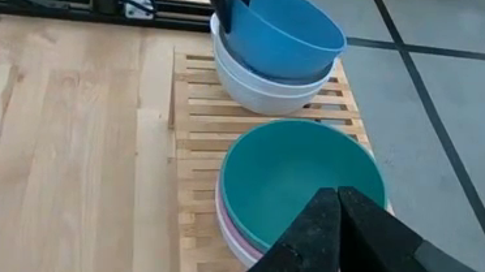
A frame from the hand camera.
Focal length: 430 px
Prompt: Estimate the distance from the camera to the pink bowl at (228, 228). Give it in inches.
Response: 14.2

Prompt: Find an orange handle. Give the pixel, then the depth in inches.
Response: Can't see any orange handle

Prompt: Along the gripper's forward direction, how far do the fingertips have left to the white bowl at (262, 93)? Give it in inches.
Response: 14.4

